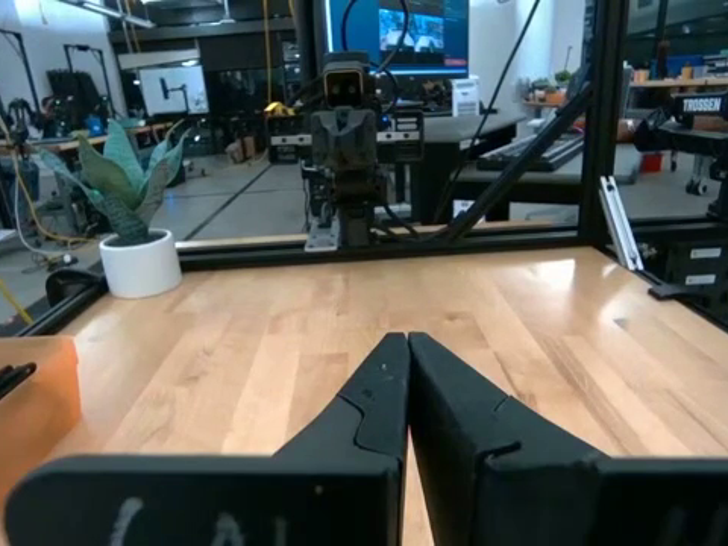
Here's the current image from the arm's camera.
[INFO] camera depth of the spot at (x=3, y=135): 4132 mm.
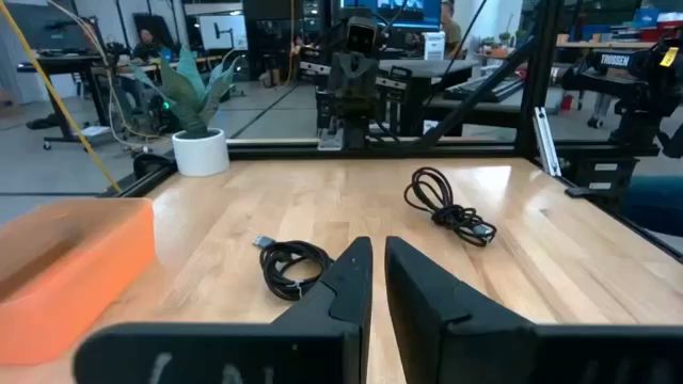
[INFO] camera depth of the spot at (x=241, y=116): 5363 mm.
